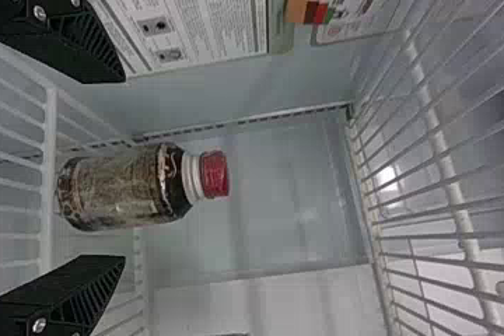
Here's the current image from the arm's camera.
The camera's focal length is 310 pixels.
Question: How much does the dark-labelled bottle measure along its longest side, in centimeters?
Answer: Around 12.8 cm long.

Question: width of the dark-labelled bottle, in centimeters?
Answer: 6.1 cm or so.

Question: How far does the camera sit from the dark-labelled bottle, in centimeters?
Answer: 22.2 cm or so.

